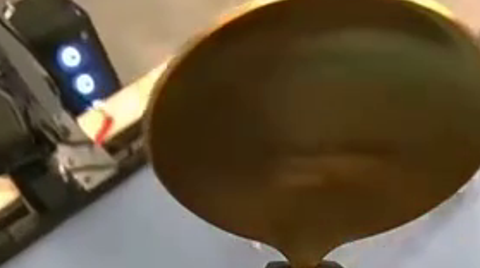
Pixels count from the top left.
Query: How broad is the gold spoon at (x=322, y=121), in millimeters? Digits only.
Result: 58
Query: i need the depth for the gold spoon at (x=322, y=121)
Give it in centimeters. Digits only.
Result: 10.0
